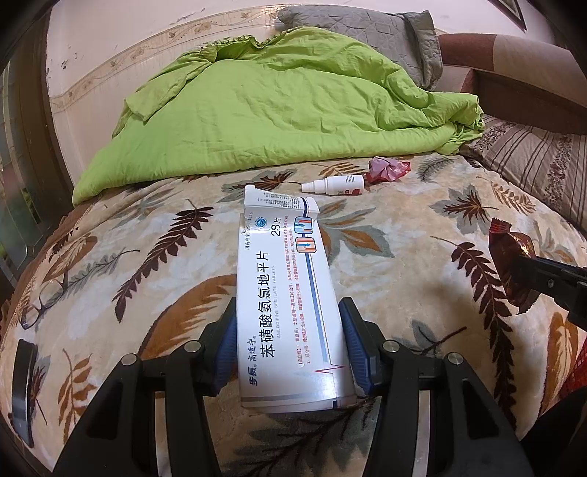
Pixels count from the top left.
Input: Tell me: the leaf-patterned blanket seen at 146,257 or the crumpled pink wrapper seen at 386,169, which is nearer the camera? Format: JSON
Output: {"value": "leaf-patterned blanket"}
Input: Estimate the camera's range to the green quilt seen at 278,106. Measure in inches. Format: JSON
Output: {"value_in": 19.3}
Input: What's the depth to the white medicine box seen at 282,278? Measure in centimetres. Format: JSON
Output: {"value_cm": 11.5}
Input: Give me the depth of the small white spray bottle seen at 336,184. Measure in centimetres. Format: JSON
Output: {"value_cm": 32.9}
